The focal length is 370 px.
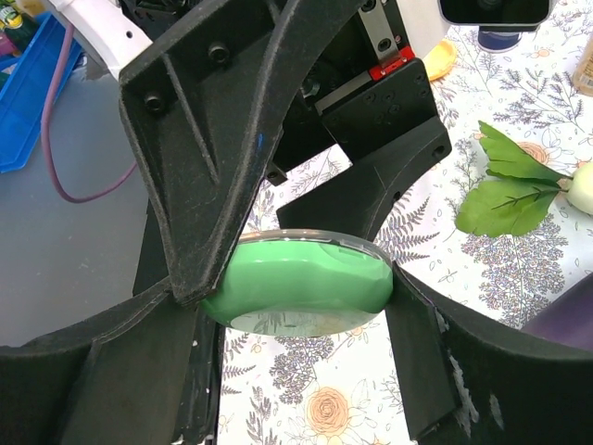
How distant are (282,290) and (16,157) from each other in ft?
2.438

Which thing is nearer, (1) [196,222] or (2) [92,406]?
(2) [92,406]

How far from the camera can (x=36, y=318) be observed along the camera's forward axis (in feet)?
1.566

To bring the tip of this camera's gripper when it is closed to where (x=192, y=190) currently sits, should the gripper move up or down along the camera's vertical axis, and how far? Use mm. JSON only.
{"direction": "up", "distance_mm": 30}

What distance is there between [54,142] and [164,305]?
2.329 feet

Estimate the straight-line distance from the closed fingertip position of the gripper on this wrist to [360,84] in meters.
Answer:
0.089

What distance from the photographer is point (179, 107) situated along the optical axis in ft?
0.426

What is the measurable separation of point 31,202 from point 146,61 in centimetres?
61.4

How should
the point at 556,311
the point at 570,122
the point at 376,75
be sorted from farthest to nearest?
the point at 570,122, the point at 556,311, the point at 376,75

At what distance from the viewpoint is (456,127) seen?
0.423 meters

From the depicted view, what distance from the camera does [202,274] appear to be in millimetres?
103

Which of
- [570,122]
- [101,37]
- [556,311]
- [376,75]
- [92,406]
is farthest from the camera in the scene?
[570,122]

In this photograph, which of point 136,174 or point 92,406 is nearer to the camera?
point 92,406

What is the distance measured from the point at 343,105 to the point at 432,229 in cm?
25.0

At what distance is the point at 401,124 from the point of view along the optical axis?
0.179 metres

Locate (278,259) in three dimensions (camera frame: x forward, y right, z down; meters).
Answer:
(0.103, -0.005, 0.009)

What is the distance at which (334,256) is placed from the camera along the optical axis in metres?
0.106

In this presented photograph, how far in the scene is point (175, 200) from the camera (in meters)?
0.117

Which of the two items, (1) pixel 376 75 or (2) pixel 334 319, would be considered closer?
(2) pixel 334 319

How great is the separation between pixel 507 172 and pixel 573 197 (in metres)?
0.058

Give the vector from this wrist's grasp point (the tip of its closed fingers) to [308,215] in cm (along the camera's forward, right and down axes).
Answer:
(4.5, 0.7, -2.5)

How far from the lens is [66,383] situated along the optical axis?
2.36 inches

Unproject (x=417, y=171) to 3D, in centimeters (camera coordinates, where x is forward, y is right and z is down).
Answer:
(18.5, 6.1, -2.8)

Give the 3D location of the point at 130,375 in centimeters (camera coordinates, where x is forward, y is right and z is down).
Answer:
(8.3, -3.8, 3.4)

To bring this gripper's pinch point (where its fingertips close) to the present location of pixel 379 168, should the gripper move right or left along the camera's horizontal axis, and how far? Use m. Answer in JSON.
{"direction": "right", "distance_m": 0.043}

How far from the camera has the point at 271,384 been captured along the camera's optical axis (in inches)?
13.79

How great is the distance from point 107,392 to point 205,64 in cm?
10.2
